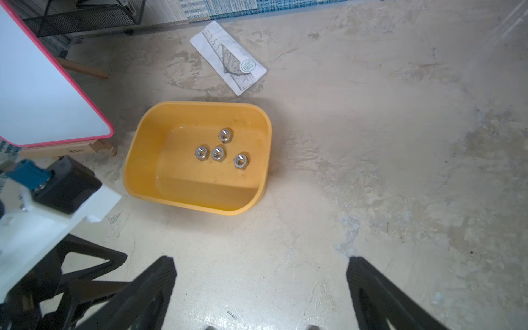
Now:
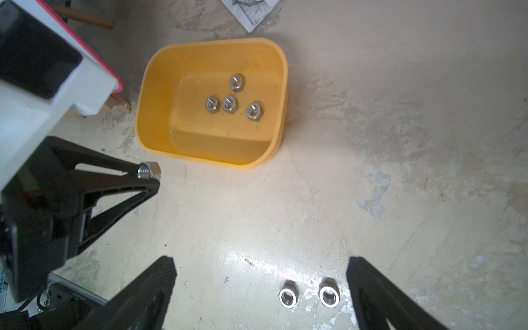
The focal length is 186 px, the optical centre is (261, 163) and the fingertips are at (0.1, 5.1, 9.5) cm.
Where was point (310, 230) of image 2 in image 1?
[293, 275]
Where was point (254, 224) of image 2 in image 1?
[238, 271]
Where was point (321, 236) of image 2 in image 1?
[303, 281]
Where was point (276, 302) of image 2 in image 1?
out of view
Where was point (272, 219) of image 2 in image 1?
[256, 265]
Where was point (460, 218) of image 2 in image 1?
[417, 258]
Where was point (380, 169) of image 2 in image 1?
[350, 214]
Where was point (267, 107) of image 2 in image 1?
[253, 158]
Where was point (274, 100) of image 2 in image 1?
[259, 152]
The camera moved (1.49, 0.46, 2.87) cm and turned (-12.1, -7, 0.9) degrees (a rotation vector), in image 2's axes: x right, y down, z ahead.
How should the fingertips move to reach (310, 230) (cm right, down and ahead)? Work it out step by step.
In image 1: (293, 275)
Lens distortion: small
Corrected for the turn = (293, 275) rotated by (12.1, 7, -0.9) degrees = (314, 228)
Disparity in x = 314 − 310 = 4 px, too small to triangulate
Estimated depth ≈ 26.7 cm
Right of the camera ≈ 7.2 cm
Down from the camera ≈ 8.9 cm
From the fingertips = (right, down, depth) − fingertips = (7.2, 8.9, 26.7) − (0.1, 5.1, 9.5) = (7.1, 3.8, 17.2) cm
Between the fingers? no
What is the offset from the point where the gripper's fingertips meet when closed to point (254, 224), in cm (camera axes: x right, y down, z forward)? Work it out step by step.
In image 1: (238, 271)
Lens distortion: small
Corrected for the turn = (238, 271) rotated by (12.1, 7, -0.9) degrees = (263, 223)
Disparity in x = 263 − 254 = 9 px, too small to triangulate
Estimated depth ≈ 29.5 cm
Right of the camera ≈ -1.1 cm
Down from the camera ≈ 9.0 cm
From the fingertips = (right, down, depth) − fingertips = (-1.1, 9.0, 29.5) − (0.1, 5.1, 9.5) = (-1.2, 3.9, 20.0) cm
Between the fingers? no
